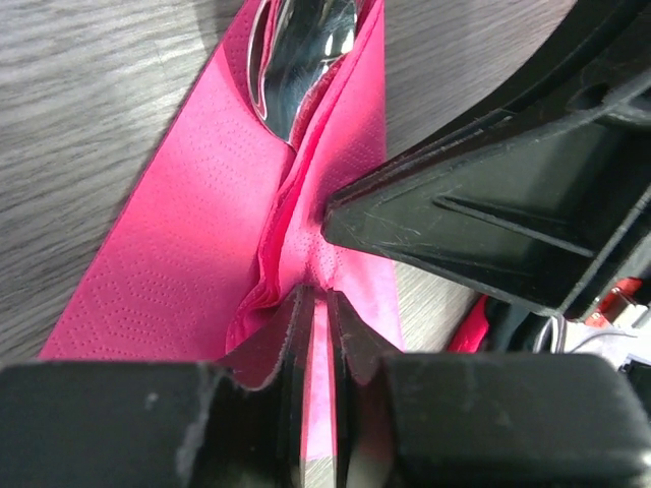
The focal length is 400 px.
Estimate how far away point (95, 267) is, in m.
0.099
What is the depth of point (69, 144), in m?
0.087
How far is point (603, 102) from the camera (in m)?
0.094
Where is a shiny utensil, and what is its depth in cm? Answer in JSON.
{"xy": [299, 36], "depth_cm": 10.8}
